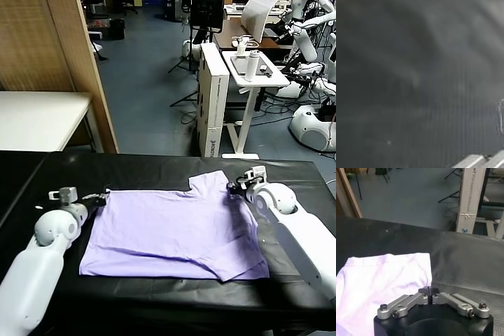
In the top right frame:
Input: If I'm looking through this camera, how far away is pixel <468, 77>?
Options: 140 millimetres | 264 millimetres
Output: 264 millimetres
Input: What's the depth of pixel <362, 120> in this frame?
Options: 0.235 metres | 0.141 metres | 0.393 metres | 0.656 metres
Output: 0.235 metres
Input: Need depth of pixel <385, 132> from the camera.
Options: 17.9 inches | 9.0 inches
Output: 9.0 inches
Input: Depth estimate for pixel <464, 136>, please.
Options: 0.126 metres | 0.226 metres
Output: 0.226 metres
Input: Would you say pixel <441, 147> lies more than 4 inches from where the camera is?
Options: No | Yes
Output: Yes
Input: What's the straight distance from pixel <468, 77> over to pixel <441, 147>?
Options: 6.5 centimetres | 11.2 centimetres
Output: 6.5 centimetres
